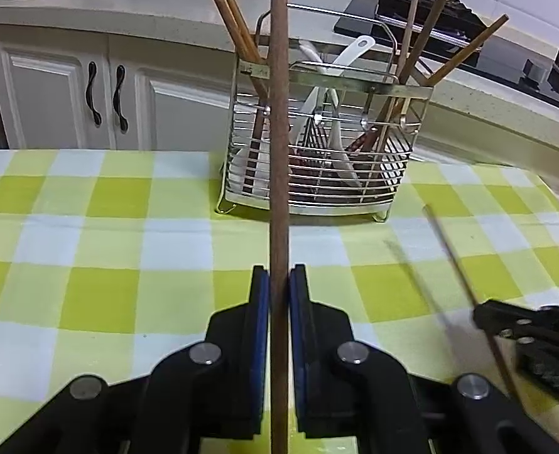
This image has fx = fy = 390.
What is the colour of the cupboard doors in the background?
White or light grey

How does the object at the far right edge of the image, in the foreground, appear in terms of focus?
Blurred

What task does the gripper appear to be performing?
The gripper appears to be handling a long, thin wooden stick, possibly a chopstick, near a wire utensil basket.

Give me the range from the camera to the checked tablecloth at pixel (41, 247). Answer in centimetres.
27.8

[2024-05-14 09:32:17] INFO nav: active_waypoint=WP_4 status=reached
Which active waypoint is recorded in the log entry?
The active waypoint recorded in the log entry is WP_4.

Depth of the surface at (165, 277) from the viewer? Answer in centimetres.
28.4

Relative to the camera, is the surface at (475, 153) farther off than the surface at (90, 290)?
yep

